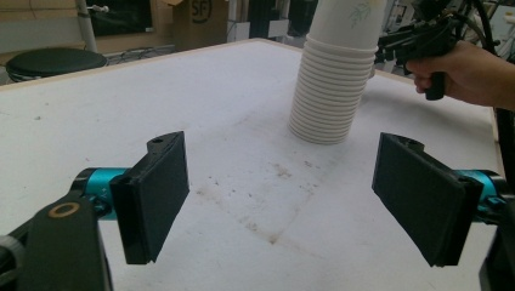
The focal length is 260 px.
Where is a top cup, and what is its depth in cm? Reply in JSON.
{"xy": [347, 20], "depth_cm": 22.7}
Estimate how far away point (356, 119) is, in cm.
35.6
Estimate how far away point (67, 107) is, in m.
0.300
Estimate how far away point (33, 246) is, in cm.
4.9
